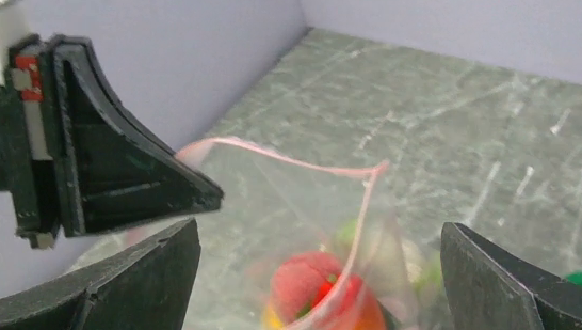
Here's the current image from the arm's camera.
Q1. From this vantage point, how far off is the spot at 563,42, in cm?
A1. 57.6

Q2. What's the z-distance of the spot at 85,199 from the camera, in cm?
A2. 26.2

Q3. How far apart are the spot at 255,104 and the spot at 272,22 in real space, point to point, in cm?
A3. 17.1

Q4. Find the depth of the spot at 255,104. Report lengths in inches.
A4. 32.3

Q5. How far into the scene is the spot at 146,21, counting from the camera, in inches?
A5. 27.9

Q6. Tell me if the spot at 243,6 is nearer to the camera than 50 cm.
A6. no

